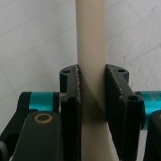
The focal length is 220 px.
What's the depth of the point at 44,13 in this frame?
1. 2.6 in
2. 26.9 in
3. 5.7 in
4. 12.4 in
3

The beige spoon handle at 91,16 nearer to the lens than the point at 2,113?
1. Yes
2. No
1

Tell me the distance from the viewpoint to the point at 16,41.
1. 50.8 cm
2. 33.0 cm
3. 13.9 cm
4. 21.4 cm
3

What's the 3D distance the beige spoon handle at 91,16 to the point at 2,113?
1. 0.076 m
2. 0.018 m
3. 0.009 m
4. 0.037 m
1

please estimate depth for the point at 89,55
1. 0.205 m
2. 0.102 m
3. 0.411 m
2

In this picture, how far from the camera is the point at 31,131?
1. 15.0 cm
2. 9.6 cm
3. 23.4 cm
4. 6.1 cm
4

